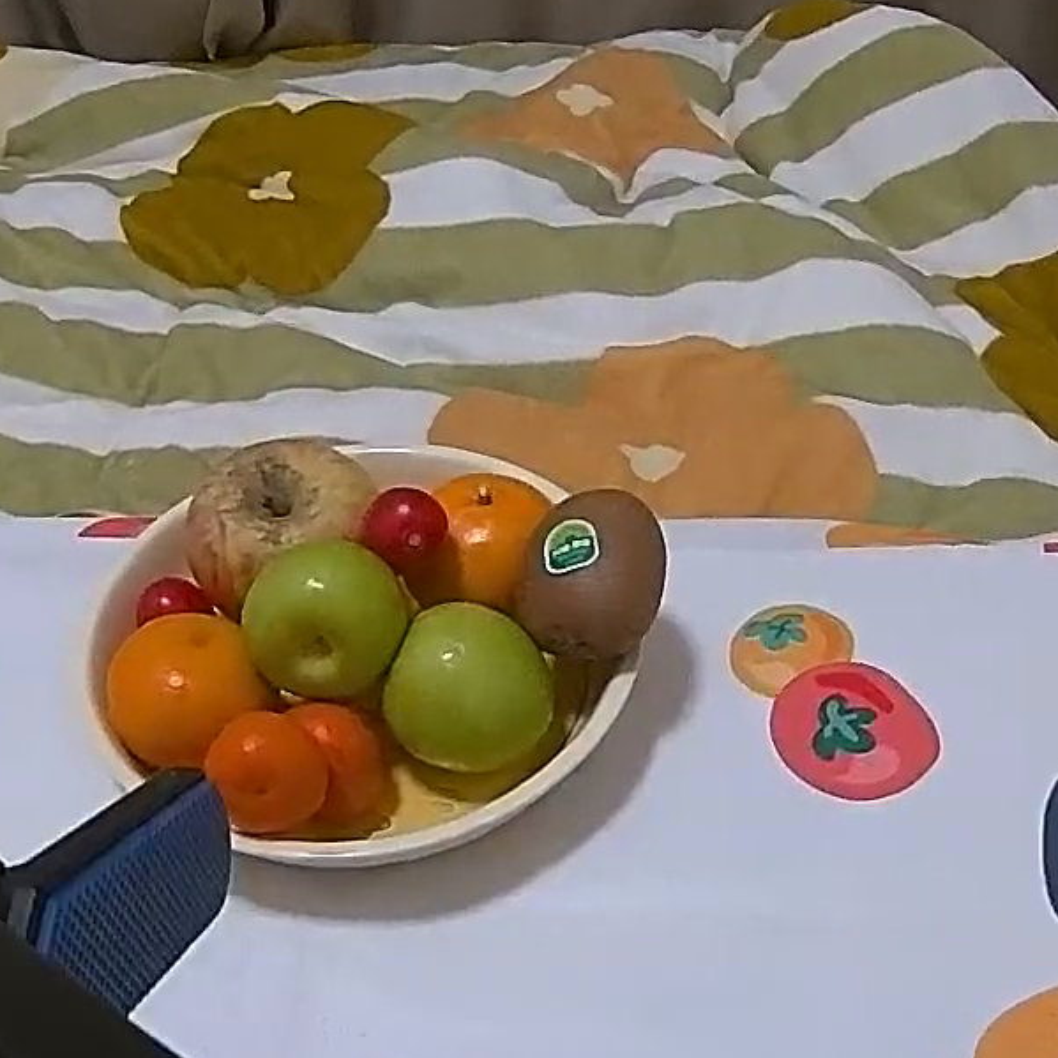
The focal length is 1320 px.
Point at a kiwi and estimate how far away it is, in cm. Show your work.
Location: (590, 590)
Endpoints: (573, 657), (616, 489)
Apparent span = sqrt((616 - 573)^2 + (657 - 489)^2) = 173 px
Actual span: about 5.8 cm
Depth = focal length * actual span / apparent span = 1320 * 5.8 / 173 = 44.3 cm
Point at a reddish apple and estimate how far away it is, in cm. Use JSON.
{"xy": [405, 527], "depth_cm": 43.5}
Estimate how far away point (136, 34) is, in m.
1.333
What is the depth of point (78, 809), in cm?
41.9
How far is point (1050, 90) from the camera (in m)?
1.497
